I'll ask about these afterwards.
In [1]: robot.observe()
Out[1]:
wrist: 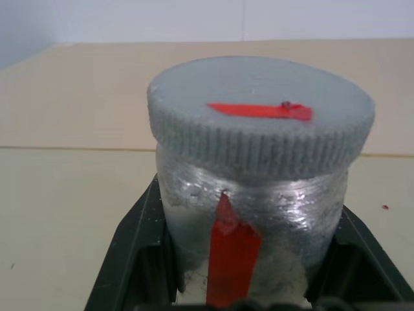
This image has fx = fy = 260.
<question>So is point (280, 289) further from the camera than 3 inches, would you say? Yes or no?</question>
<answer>No.</answer>
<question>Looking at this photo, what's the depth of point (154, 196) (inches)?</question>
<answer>2.9</answer>
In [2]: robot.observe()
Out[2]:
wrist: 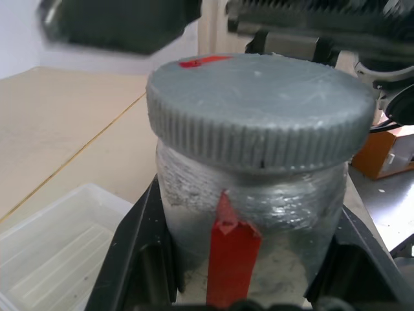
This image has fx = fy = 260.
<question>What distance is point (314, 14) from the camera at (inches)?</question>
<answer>2.7</answer>
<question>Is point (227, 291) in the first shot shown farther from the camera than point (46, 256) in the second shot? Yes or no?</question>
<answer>No.</answer>
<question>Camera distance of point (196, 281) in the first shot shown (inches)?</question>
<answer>2.5</answer>
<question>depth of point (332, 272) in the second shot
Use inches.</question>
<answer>2.5</answer>
